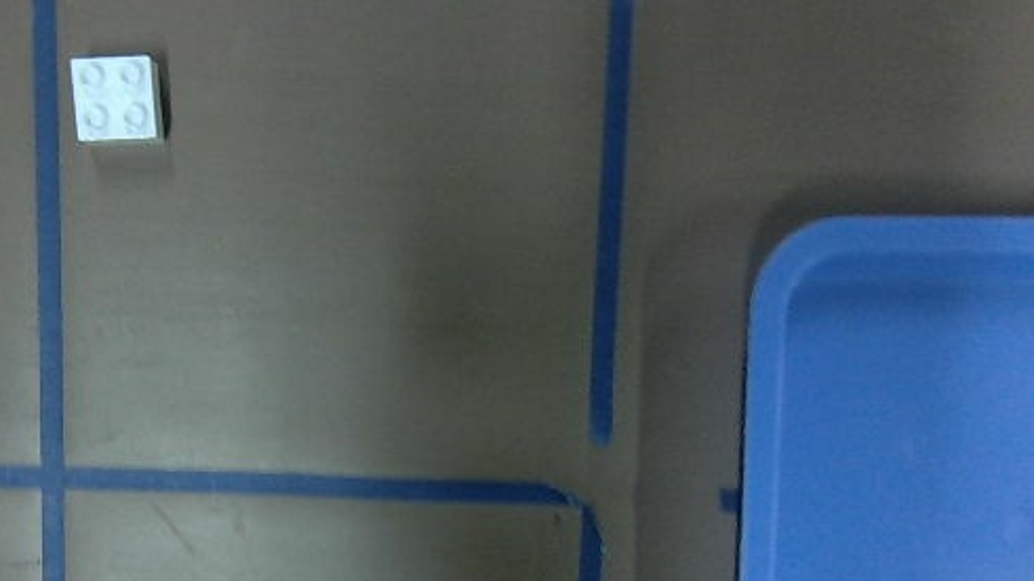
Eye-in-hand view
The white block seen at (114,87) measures 35 millimeters across.
